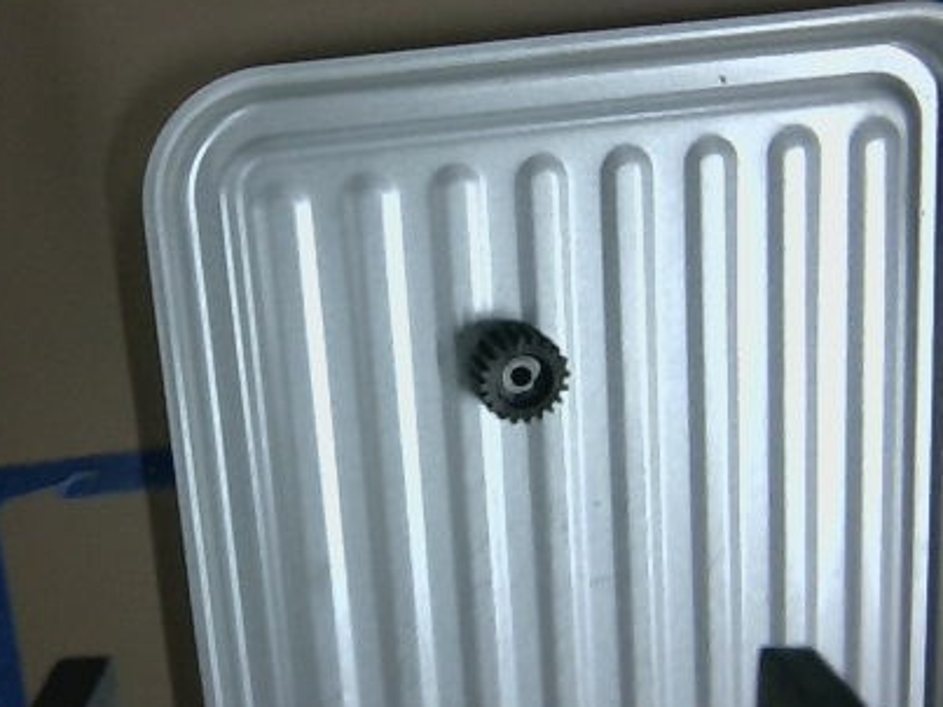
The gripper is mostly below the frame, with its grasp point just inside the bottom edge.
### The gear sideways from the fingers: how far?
right by 2.6 centimetres

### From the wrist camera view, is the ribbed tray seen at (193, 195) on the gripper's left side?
yes

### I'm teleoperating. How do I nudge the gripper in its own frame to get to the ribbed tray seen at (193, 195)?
left by 4.7 centimetres, up by 6.9 centimetres and forward by 8.9 centimetres

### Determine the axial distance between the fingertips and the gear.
roughly 9.5 centimetres

